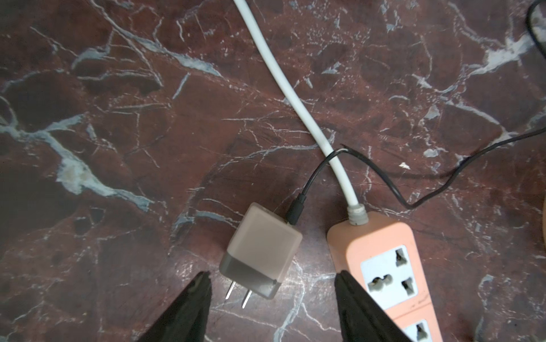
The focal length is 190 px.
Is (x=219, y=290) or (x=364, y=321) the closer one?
(x=364, y=321)

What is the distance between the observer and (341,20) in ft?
0.503

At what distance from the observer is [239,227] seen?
0.125m

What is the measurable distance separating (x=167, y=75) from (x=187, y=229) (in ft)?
0.353

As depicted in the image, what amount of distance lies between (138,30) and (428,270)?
289mm

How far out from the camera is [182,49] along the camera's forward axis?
0.142m

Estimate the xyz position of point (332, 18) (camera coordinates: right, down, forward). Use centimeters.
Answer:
(4.9, -11.3, 15.3)

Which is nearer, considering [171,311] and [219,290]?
[171,311]

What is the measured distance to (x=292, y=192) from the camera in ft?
0.492

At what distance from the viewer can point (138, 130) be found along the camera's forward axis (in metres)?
0.139

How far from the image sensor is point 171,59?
14.1 cm

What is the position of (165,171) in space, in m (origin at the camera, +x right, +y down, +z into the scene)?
(-0.078, 0.001, 0.141)

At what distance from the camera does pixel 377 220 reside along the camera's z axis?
0.449 feet

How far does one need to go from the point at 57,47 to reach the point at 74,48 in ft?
0.036

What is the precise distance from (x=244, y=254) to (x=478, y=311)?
0.694ft

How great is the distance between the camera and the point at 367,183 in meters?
0.156

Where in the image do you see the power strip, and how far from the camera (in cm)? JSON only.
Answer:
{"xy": [381, 236], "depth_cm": 12.5}

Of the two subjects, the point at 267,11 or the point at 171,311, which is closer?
the point at 171,311
